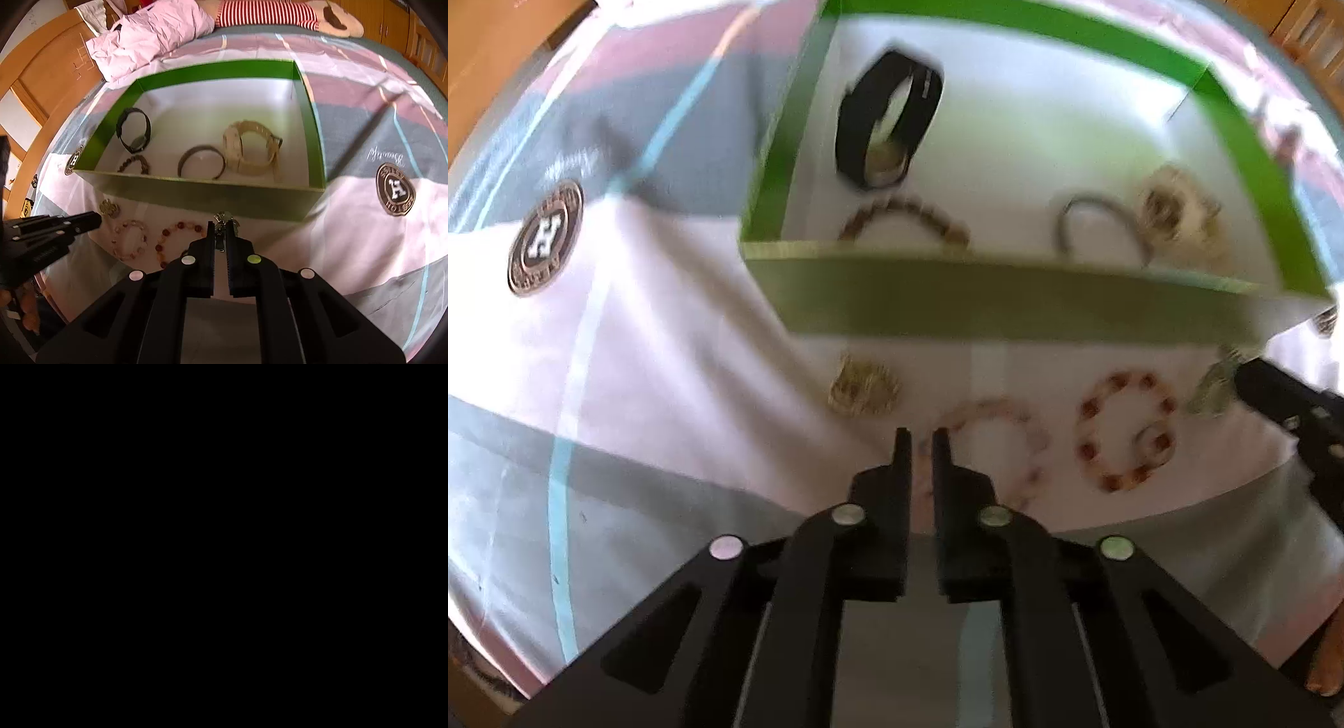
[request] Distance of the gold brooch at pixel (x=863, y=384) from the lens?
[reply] 0.153 m.
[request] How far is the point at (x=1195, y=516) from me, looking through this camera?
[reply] 0.148 m.
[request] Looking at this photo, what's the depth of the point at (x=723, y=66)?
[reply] 0.208 m.
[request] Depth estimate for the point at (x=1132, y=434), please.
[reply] 0.159 m.
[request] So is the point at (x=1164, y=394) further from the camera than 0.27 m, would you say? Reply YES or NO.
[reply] NO.
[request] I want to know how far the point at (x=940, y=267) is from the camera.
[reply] 0.101 m.
